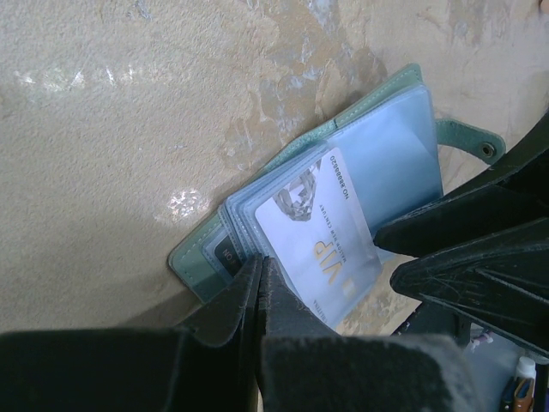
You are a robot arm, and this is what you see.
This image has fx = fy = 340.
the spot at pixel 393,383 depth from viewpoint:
3 cm
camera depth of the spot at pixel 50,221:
10 cm
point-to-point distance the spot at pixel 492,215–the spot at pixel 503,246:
4 cm
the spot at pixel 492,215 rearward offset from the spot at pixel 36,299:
7 cm
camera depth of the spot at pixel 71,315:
11 cm
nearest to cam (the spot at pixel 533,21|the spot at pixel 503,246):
the spot at pixel 503,246
